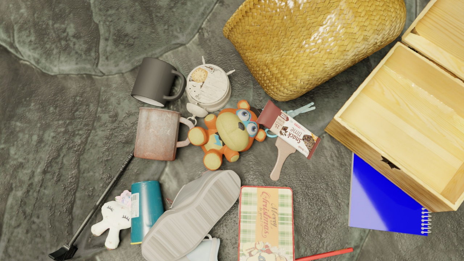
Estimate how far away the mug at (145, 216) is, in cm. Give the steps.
Edges: (141, 181), (141, 243)
Real span: about 12.9 cm
Span in the image = 243 - 181 = 62 px
Focal length: about 330 px
Distance = focal length * real span / span in the image = 330 * 12.9 / 62 = 68.7 cm
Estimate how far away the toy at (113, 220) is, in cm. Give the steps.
Edges: (127, 189), (96, 236)
Real span: about 12.0 cm
Span in the image = sqrt((127 - 96)^2 + (236 - 189)^2) = 56 px
Distance = focal length * real span / span in the image = 330 * 12.0 / 56 = 70.7 cm
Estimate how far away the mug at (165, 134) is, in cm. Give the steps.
Edges: (137, 126), (194, 126)
Real span: about 12.2 cm
Span in the image = 194 - 137 = 57 px
Distance = focal length * real span / span in the image = 330 * 12.2 / 57 = 70.6 cm
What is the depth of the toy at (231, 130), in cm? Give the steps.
Edges: (202, 149), (259, 112)
Real span: about 14.6 cm
Span in the image = sqrt((259 - 202)^2 + (149 - 112)^2) = 68 px
Distance = focal length * real span / span in the image = 330 * 14.6 / 68 = 70.9 cm
